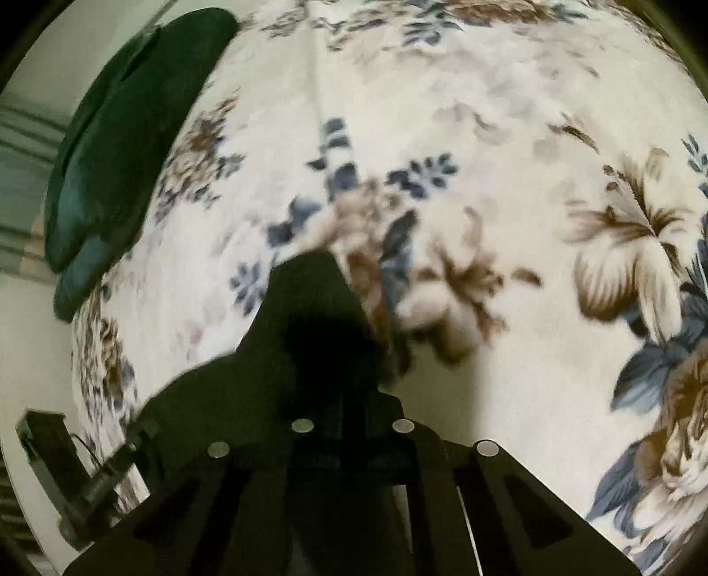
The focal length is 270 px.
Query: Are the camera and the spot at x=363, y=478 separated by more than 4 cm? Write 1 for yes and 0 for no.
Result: 1
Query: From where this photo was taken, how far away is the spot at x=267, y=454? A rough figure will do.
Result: I'd estimate 7 cm.
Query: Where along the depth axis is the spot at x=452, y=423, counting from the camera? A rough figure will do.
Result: 11 cm or so.
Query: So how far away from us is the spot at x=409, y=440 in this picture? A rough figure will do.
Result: Roughly 8 cm.
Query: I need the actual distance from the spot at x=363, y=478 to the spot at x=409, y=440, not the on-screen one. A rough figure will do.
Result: About 2 cm.
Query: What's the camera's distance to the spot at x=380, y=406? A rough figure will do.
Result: Around 10 cm.
